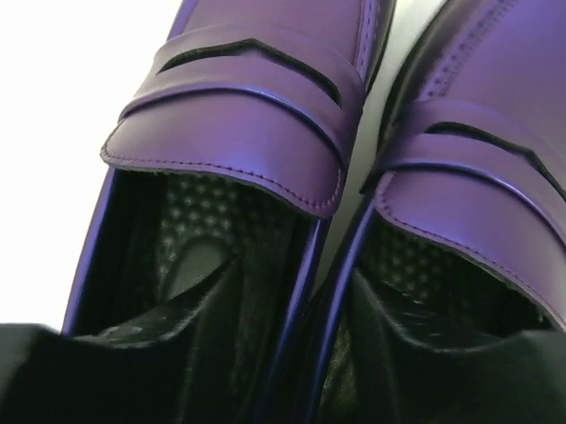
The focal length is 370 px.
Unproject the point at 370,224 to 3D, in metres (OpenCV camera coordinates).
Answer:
(0.029, 0.004, 0.122)

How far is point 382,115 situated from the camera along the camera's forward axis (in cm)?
18.5

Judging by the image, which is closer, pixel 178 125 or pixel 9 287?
pixel 178 125

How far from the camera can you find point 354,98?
0.407ft

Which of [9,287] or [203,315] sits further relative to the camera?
[9,287]

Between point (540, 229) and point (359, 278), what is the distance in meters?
0.058

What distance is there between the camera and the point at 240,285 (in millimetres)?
123

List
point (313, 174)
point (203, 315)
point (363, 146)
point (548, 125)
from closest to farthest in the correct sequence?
point (203, 315)
point (313, 174)
point (548, 125)
point (363, 146)

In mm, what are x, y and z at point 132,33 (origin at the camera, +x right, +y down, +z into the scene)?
(-79, -93, 197)

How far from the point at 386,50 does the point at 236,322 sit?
156 mm

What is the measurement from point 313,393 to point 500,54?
13.8cm

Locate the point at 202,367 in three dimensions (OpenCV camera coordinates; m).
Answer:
(-0.015, 0.030, 0.071)

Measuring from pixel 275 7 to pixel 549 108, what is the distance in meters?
0.102

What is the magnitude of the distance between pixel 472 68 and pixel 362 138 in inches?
2.61

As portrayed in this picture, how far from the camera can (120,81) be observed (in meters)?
0.199

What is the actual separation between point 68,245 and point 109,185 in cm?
9.8

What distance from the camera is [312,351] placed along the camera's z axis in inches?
4.72

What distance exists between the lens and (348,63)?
12.3 cm

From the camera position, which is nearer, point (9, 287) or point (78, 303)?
point (78, 303)

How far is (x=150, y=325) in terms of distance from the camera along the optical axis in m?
0.082

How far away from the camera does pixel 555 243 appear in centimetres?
11.1

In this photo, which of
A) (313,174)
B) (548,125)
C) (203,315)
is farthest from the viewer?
(548,125)

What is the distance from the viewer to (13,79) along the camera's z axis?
0.201 m
